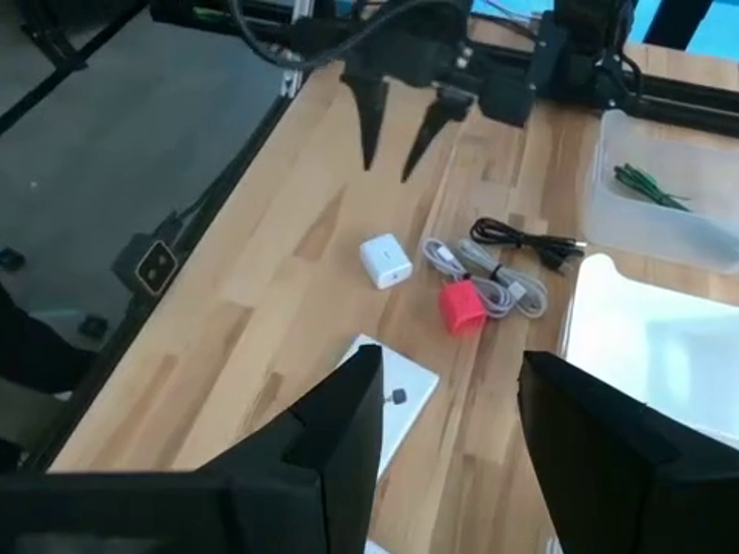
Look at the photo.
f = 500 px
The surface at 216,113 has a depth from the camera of 1.99 metres.
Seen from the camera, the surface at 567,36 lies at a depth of 0.63 metres.
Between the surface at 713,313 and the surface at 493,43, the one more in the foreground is the surface at 713,313.
